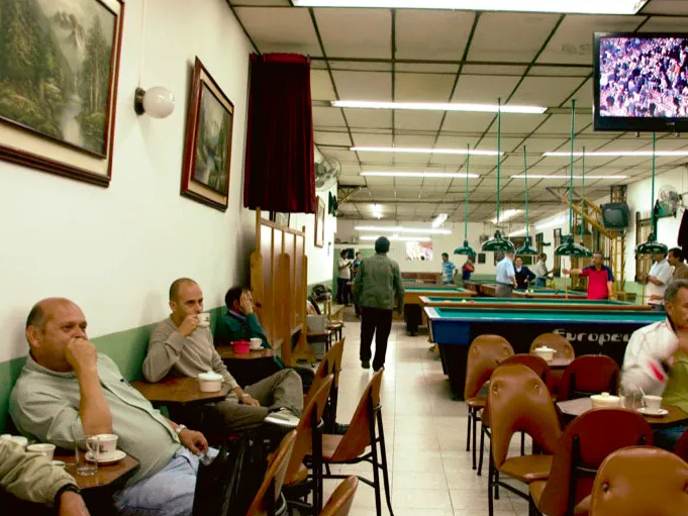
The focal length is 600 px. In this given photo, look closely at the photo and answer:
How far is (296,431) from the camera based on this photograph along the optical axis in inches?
87.3

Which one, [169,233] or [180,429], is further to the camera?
[169,233]

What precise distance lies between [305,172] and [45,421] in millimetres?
3926

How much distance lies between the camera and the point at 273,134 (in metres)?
5.80

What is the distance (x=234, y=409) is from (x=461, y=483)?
1648 mm

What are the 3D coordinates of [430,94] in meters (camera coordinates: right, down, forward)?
(1.07, -2.01, 7.28)

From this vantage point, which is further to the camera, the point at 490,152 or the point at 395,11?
the point at 490,152

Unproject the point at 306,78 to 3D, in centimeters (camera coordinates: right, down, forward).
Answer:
(-36, -176, 583)

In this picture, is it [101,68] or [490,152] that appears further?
[490,152]

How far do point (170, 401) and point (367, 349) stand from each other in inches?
207

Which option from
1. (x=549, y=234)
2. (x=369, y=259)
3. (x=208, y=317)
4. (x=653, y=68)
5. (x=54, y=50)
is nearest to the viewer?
(x=54, y=50)

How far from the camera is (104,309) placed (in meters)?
3.01

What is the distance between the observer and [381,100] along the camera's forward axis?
299 inches

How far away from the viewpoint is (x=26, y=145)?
2283 millimetres

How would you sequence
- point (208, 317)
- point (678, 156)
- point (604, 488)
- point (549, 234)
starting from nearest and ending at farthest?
point (604, 488)
point (208, 317)
point (678, 156)
point (549, 234)

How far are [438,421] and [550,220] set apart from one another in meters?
16.5

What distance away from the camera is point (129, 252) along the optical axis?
3302 mm

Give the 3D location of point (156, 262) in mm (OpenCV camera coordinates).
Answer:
(-1155, 25, 3708)

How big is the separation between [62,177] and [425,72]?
4.75 metres

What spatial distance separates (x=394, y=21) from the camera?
17.1 feet

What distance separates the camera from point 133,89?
329 centimetres

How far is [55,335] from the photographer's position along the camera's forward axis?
2.28 m

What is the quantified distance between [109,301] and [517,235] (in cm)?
2585
